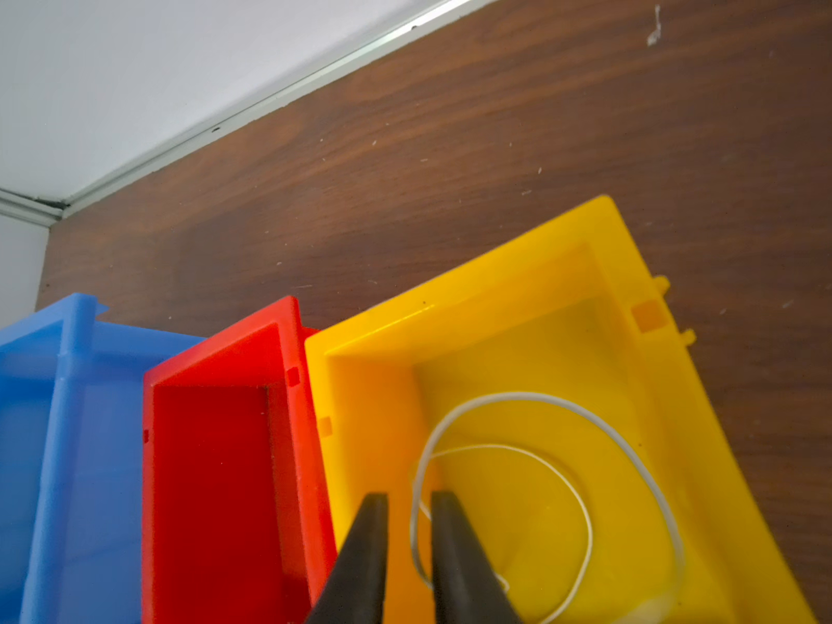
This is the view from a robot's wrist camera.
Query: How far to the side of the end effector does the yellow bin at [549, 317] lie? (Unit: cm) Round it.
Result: right: 8
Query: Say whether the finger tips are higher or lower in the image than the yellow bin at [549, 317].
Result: lower
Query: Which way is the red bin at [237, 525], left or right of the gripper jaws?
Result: left
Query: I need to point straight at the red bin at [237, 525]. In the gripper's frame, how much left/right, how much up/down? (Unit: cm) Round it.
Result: left: 10, down: 12
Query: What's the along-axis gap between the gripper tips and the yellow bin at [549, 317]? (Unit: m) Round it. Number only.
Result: 0.09
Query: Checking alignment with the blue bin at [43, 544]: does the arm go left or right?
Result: left
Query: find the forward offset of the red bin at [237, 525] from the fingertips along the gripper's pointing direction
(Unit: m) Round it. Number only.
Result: 0.07
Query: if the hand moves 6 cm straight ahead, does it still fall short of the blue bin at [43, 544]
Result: no
